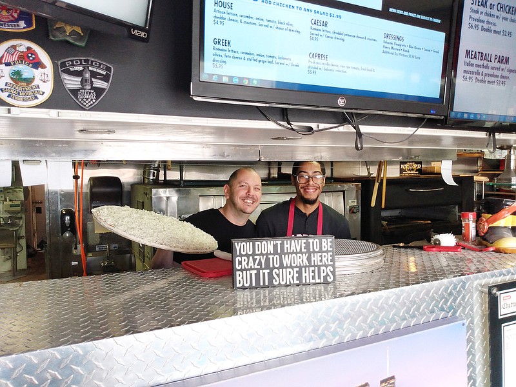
Which is further into the scene, the pizza dough on pan at column 153, row 229 or the paper towel dispenser at column 105, row 191?
[a] the pizza dough on pan [b] the paper towel dispenser
Answer:
[b] the paper towel dispenser
How far is the man with beard at column 222, row 218 from me, looking through this camera?
[a] 1047 centimetres [b] 261 centimetres [c] 523 centimetres
Answer:
[b] 261 centimetres
Checking: how far is point column 405, row 90 from the man with beard at column 222, row 218?
[a] 222 centimetres [b] 107 centimetres [c] 25 centimetres [d] 51 centimetres
Answer:
[b] 107 centimetres
Depth estimate for the humorous sign at column 282, row 261, please.
[a] 989 centimetres [b] 161 centimetres [c] 540 centimetres [d] 295 centimetres
Answer:
[b] 161 centimetres
is point column 240, row 198 behind point column 436, row 324 depth-wise
[a] Yes [b] No
Answer:
[a] Yes
